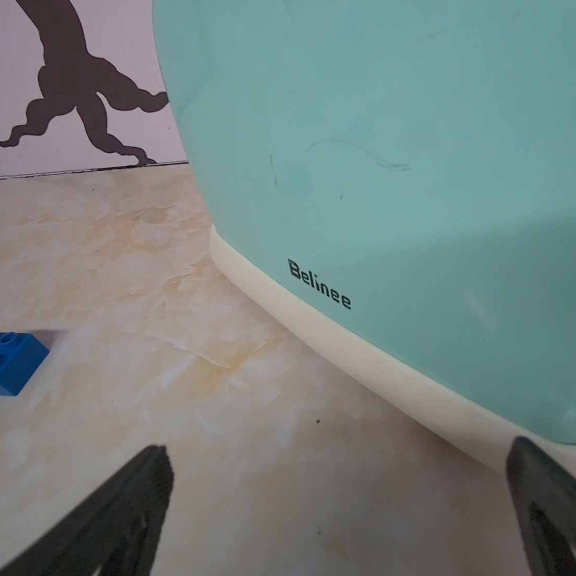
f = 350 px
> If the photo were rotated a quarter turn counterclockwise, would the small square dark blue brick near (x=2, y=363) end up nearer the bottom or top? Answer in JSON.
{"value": "bottom"}
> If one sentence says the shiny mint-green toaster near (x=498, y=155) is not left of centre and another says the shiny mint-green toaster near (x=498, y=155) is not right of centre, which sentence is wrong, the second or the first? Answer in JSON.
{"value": "the second"}
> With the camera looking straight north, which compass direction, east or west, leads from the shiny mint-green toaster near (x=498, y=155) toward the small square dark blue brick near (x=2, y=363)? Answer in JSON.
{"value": "west"}
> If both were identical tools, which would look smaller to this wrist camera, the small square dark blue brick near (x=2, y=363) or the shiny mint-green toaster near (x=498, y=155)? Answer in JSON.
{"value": "the small square dark blue brick"}
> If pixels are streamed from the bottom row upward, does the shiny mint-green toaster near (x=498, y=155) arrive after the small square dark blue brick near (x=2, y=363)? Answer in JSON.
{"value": "yes"}
